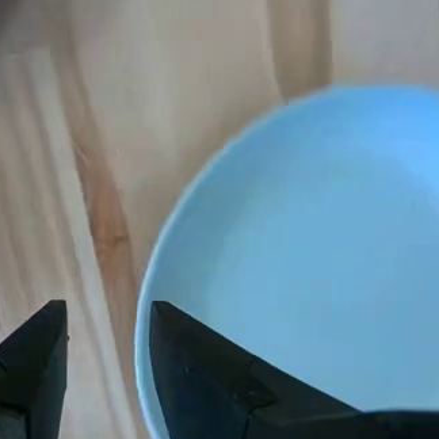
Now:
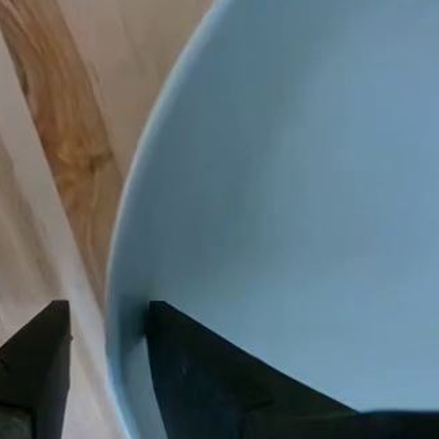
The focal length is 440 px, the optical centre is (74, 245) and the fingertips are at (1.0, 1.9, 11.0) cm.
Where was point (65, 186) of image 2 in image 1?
[100, 252]
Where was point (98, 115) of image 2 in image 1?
[121, 214]
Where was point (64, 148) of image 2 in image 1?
[101, 230]
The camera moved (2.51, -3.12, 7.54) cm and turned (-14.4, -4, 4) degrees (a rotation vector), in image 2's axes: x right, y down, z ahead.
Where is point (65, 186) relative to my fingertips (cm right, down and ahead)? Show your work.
In image 1: (100, 252)
Lens distortion: small
Corrected for the turn = (100, 252) rotated by (14.4, 4, -4) degrees = (129, 136)
Shift in x = 129 − 65 = 64 px
Pixels from centre = 129 − 74 = 55 px
Depth = (focal length × move right − pixels from centre × move ahead) / shift = (440 × 2.51 − 55 × 7.54) / 64 = (1104.4 − 414.7) / 64 = 689.7 / 64 = 10.8 cm
Right of the camera = (x − centre x) × depth / focal length = (65 − 74) × 10.8 / 440 = -0.2 cm
Down from the camera = (y − centre y) × depth / focal length = (186 − 245) × 10.8 / 440 = -1.4 cm
Offset = (right, down, depth) − fingertips = (-0.2, -1.4, 10.8) − (1.0, 1.9, 11.0) = (-1.2, -3.3, -0.2) cm
Between the fingers? no
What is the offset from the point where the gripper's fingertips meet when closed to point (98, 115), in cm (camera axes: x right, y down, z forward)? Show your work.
In image 1: (121, 214)
Lens distortion: small
Corrected for the turn = (121, 214) rotated by (14.4, 4, -4) degrees = (149, 93)
Shift in x = 149 − 98 = 51 px
Pixels from centre = 149 − 74 = 75 px
Depth = (focal length × move right − pixels from centre × move ahead) / shift = (440 × 2.51 − 75 × 7.54) / 51 = (1104.4 − 565.5) / 51 = 538.9 / 51 = 10.6 cm
Right of the camera = (x − centre x) × depth / focal length = (98 − 74) × 10.6 / 440 = 0.6 cm
Down from the camera = (y − centre y) × depth / focal length = (115 − 245) × 10.6 / 440 = -3.1 cm
Offset = (right, down, depth) − fingertips = (0.6, -3.1, 10.6) − (1.0, 1.9, 11.0) = (-0.4, -5.0, -0.4) cm
Between the fingers? no
